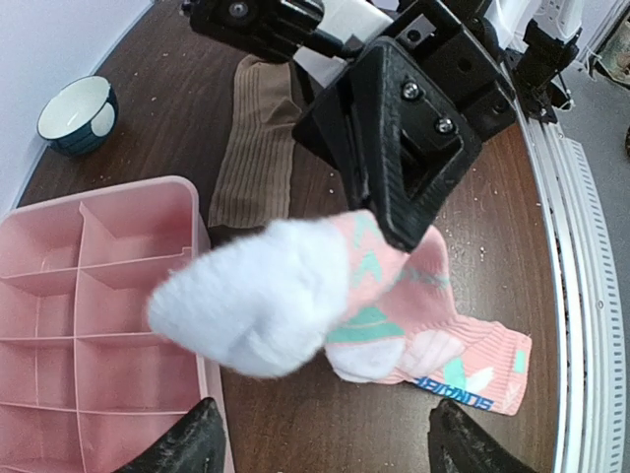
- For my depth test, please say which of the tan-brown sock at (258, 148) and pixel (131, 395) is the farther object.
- The tan-brown sock at (258, 148).
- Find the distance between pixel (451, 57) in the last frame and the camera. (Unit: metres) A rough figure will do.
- 0.12m.
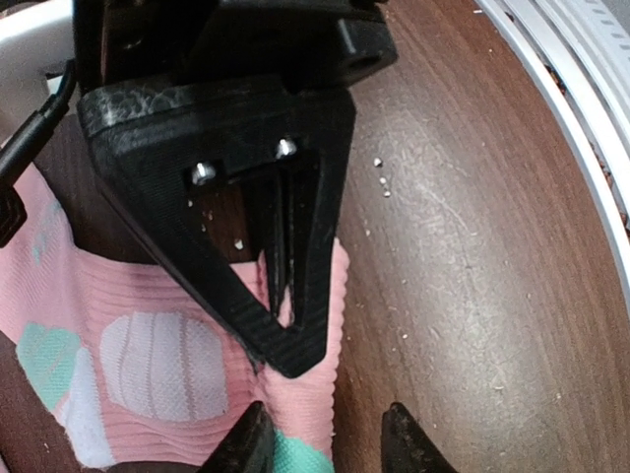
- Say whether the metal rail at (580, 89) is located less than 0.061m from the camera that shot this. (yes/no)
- No.
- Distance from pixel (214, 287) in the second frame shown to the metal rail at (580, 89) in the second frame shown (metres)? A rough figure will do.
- 0.21m.
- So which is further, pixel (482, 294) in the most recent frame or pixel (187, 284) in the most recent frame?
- Pixel (482, 294) in the most recent frame.
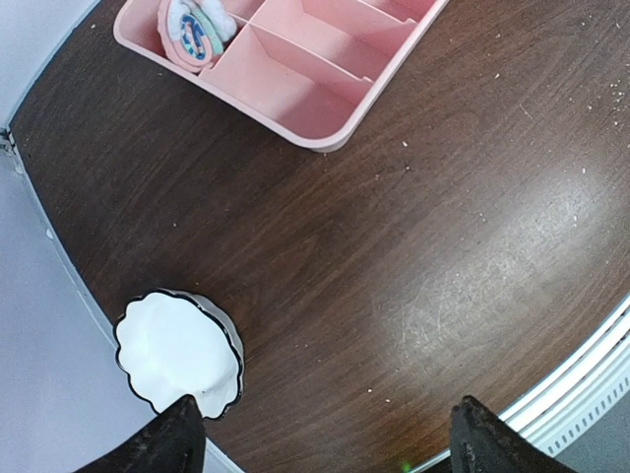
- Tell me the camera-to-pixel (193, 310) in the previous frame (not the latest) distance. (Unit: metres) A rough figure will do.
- 0.12m.
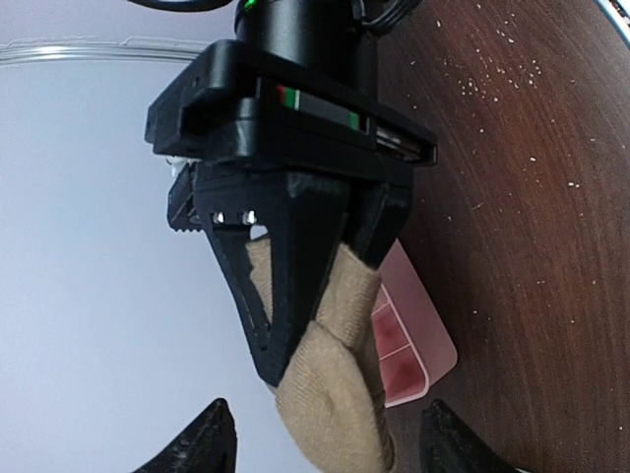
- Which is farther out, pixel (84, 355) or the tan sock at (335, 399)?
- Pixel (84, 355).
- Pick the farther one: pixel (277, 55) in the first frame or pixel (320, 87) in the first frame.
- Pixel (320, 87) in the first frame.
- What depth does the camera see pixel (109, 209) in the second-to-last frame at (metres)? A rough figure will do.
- 0.31m.
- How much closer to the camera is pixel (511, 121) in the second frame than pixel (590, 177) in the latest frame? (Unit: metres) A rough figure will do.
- 0.12m.
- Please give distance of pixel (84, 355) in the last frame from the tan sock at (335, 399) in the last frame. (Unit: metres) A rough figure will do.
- 0.62m.
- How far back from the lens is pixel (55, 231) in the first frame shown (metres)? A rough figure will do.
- 0.26m.
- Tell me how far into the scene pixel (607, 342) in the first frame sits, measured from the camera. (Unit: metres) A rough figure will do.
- 0.30m.
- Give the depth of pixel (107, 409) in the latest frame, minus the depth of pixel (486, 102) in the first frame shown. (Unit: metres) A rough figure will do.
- 0.35m.
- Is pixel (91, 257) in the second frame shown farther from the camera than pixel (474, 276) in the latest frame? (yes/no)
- No.
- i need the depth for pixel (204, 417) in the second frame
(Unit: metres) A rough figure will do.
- 0.11m.
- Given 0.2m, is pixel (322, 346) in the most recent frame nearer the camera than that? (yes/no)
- Yes.
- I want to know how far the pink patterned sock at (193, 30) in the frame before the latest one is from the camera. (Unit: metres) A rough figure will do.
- 0.20m.
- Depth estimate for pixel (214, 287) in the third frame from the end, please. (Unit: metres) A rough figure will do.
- 0.07m.
